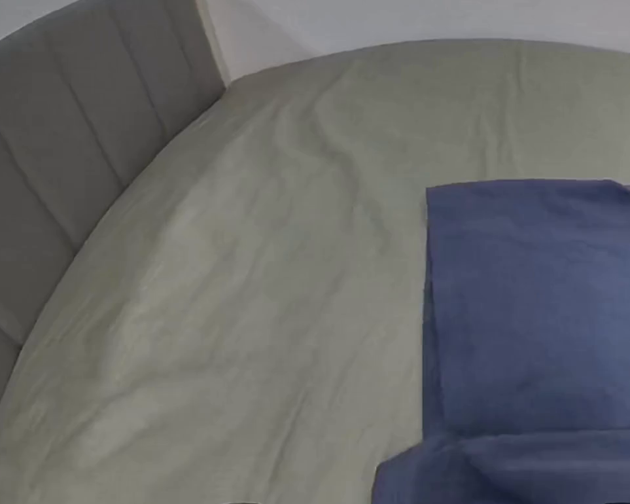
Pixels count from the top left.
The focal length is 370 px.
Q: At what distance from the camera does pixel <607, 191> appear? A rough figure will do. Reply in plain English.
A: Estimated at 26 centimetres.
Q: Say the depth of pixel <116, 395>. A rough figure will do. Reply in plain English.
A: Somewhere near 27 centimetres.
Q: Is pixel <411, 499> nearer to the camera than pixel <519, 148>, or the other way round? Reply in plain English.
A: Pixel <411, 499> is nearer.
